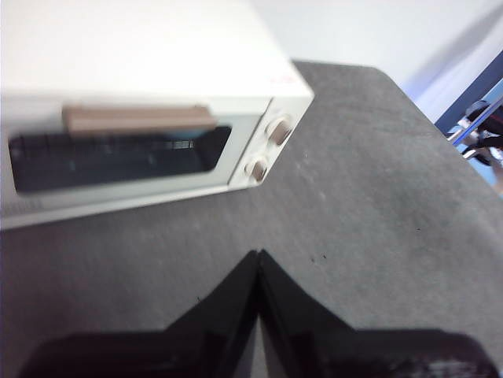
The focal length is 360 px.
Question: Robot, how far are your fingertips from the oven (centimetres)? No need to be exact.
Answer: about 24 centimetres

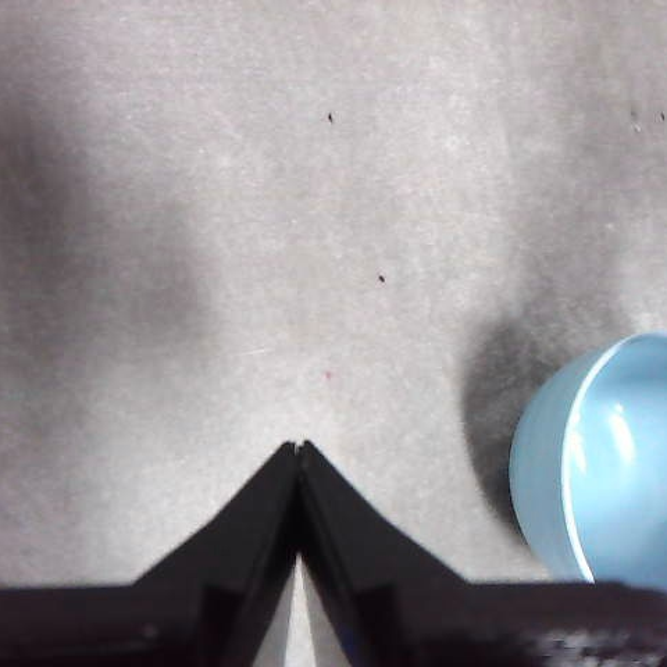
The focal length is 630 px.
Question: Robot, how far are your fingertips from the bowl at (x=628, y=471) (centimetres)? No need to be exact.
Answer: about 25 centimetres

